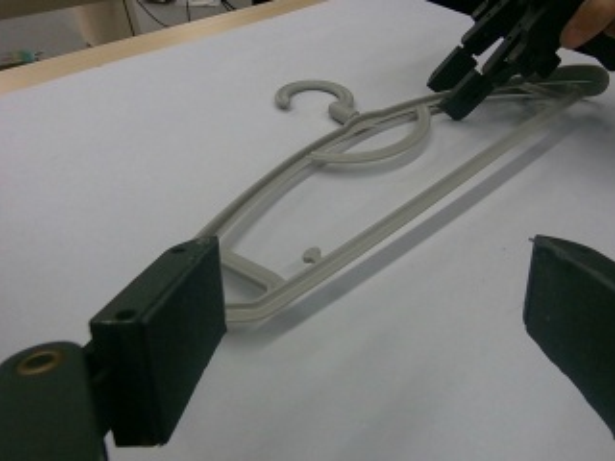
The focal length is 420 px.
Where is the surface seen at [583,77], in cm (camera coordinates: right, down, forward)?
(24.2, -13.4, 34.5)

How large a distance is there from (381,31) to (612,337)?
1.534 ft

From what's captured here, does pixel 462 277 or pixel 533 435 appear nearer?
pixel 533 435

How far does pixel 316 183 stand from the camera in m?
0.278

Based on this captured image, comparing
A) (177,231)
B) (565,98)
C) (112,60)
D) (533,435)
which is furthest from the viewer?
(112,60)

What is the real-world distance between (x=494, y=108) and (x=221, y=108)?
0.232m

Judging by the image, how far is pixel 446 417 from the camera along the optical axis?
6.75 inches

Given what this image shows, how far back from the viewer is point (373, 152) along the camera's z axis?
28.9 cm

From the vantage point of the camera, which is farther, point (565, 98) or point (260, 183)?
point (565, 98)

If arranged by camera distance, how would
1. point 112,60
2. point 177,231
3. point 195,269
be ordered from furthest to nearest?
point 112,60
point 177,231
point 195,269

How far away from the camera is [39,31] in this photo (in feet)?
6.335

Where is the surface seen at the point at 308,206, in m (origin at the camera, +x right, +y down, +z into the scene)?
(0.001, -0.015, 0.262)

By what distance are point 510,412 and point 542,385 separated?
0.88 inches

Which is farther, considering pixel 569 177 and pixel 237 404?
pixel 569 177

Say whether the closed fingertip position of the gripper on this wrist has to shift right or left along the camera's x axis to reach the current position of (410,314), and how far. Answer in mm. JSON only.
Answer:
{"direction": "right", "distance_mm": 33}

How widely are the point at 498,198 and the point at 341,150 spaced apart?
0.115 m

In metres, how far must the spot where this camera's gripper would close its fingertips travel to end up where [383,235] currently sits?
0.122

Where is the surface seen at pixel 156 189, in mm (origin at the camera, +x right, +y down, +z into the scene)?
(-95, -26, 272)

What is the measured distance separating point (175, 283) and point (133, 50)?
45.5 cm

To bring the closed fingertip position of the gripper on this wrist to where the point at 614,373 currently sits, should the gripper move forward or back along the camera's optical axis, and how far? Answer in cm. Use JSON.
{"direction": "back", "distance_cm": 4.4}

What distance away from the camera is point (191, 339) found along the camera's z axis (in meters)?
0.083

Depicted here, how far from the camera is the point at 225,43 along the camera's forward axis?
43.2 centimetres

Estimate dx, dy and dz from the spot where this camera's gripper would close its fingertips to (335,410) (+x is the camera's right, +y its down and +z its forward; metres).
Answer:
(-0.007, 0.068, 0.062)

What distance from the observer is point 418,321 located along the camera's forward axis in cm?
20.4

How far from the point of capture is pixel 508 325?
7.95 inches

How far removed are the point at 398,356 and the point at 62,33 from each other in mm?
2279

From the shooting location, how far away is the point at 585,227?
25.1cm
